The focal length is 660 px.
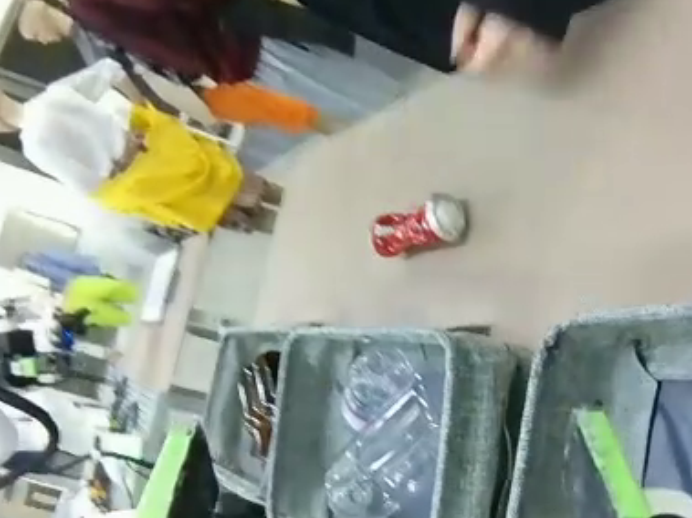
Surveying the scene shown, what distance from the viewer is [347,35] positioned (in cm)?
209.0

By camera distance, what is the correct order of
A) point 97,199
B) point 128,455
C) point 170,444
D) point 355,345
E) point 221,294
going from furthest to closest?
point 221,294, point 97,199, point 128,455, point 355,345, point 170,444

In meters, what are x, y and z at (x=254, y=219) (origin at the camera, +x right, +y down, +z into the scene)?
(-0.380, -0.163, 2.739)

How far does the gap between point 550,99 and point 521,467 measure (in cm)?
37.0

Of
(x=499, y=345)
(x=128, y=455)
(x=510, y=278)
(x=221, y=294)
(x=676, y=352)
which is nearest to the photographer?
(x=676, y=352)

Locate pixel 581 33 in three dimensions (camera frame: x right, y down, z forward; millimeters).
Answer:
(227, -219, 591)

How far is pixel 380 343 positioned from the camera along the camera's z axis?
684 mm

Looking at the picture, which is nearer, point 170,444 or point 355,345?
point 170,444

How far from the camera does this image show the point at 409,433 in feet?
2.12

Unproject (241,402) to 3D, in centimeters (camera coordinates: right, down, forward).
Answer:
(-16.0, 21.9, 99.2)

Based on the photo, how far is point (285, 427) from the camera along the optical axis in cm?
70.9

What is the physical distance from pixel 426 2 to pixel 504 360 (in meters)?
0.41

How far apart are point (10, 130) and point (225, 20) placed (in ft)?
3.17

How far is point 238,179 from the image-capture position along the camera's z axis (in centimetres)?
257.2

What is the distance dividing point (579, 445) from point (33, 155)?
8.292 ft

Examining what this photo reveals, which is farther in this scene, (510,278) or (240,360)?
(240,360)

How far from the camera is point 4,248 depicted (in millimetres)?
5021

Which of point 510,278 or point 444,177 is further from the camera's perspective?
point 444,177

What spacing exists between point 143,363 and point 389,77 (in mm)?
1484

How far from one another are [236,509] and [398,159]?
6.506ft

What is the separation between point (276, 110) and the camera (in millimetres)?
2438

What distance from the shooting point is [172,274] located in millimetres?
2540

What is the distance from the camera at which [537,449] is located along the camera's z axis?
401 millimetres
